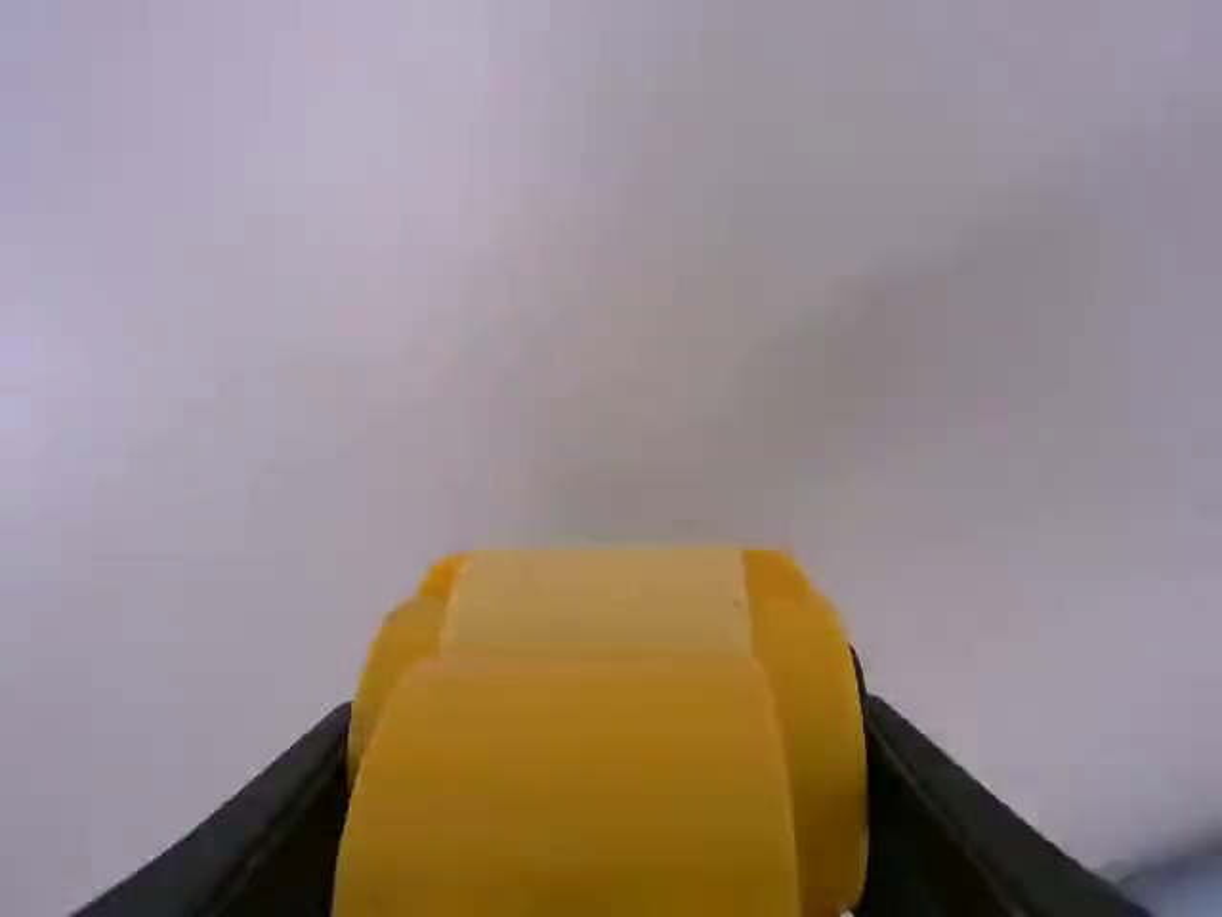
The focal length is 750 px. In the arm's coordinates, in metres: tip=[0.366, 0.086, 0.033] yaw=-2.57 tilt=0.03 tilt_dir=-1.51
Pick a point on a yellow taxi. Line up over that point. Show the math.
Yellow taxi: pixel (573, 765)
Where the gripper would land: (612, 500)
Offset right in the image: about -0.005 m
Offset up in the image: about 0.024 m (as if seen from straight overhead; perspective puts the point's pixel below the landing spot)
Image right, in the arm's axes = (cos(yaw), sin(yaw)) = (cos(-2.57), sin(-2.57)) = (-0.841, -0.541)
Image up, in the arm's axes = (-sin(yaw), cos(yaw)) = (0.541, -0.841)
Move = offset right * image right + offset up * image up = -0.005 * (-0.841, -0.541) + 0.024 * (0.541, -0.841) = (0.017, -0.017) m
Target = tip + move = (0.366, 0.086) + (0.017, -0.017) = (0.383, 0.069) m
Distance to move = sqrt(0.017^2 + (-0.017)^2) = 0.024 m
Already lined up (within 0.02 m)? 0.024 >= 0.02, so no
